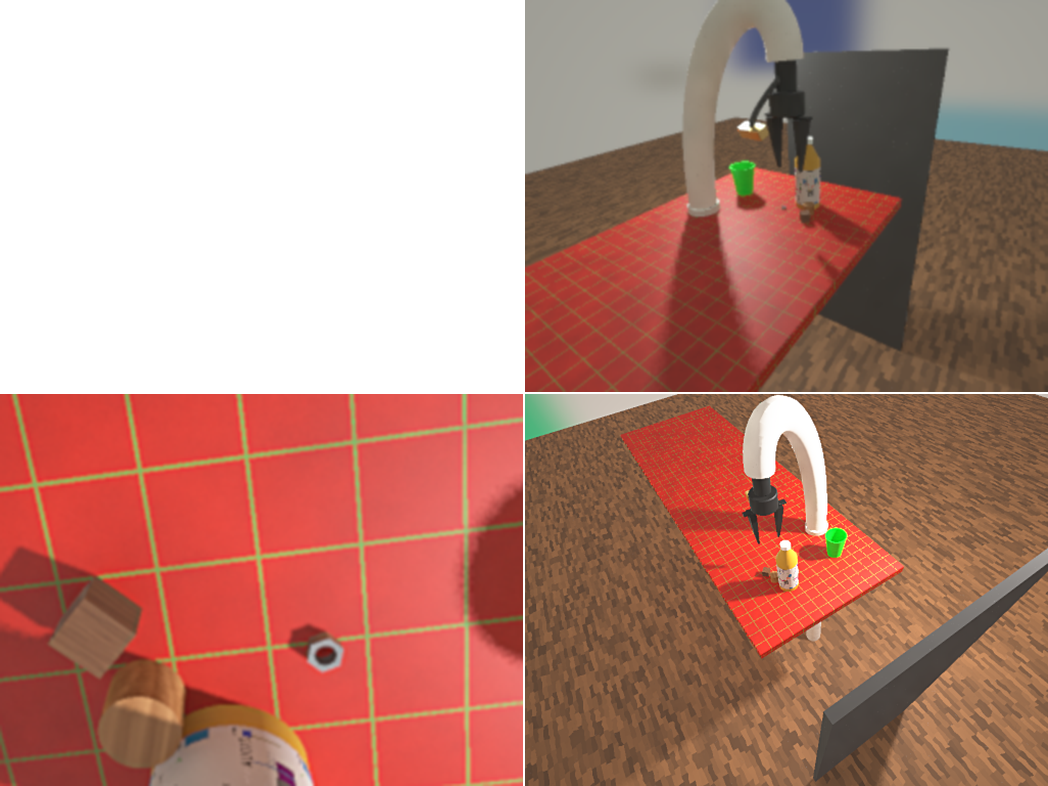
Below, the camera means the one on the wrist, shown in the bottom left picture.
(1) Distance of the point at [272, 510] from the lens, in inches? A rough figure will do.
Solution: About 10 in
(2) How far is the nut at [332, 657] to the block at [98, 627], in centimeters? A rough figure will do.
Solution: About 9 cm
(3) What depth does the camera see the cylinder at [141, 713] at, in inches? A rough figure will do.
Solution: About 10 in
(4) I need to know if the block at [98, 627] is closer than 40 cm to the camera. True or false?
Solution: True
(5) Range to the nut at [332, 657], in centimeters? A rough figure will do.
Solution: About 27 cm
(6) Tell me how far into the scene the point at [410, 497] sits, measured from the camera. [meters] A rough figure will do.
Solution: About 0.25 m
